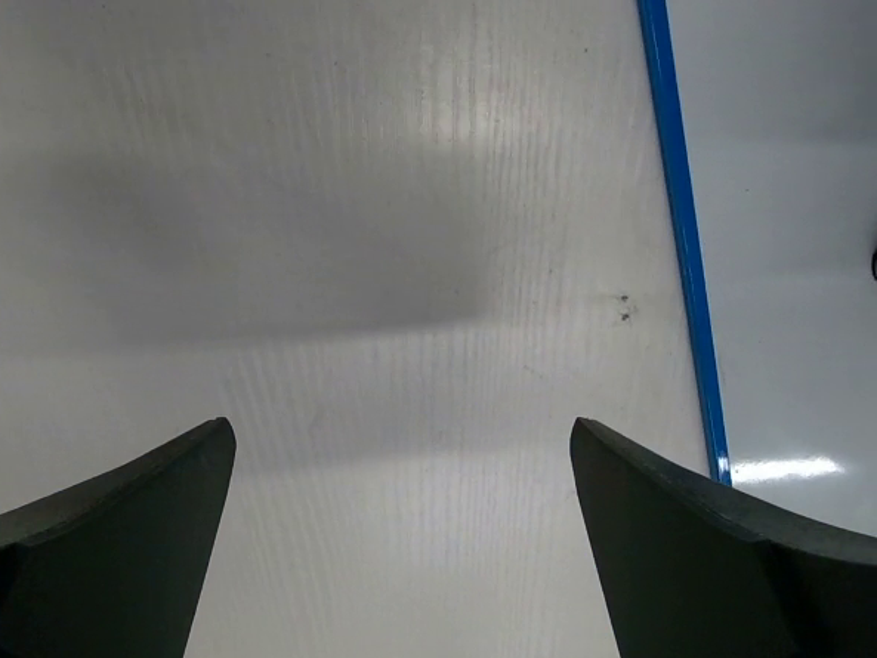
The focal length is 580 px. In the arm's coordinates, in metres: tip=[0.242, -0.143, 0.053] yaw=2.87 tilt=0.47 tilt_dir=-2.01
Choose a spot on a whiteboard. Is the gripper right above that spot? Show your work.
Whiteboard: pixel (789, 222)
Spot straight below the gripper: (390, 359)
Gap right in the image ≈ 0.125 m
Gap up in the image ≈ 0.043 m
Image right, in the arm's axes = (cos(yaw), sin(yaw)) = (cos(2.87), sin(2.87)) = (-0.963, 0.268)
Image up, in the arm's axes = (-sin(yaw), cos(yaw)) = (-0.268, -0.963)
Move = gap right × image right + gap up × image up = 0.125 × (-0.963, 0.268) + 0.043 × (-0.268, -0.963) = (-0.132, -0.008) m
Target = tip + move = (0.242, -0.143) + (-0.132, -0.008) = (0.110, -0.151) m
Distance to move = √((-0.132)² + (-0.008)²) = 0.132 m
Lined up (within 0.02 m)? 0.132 ≥ 0.02, so no
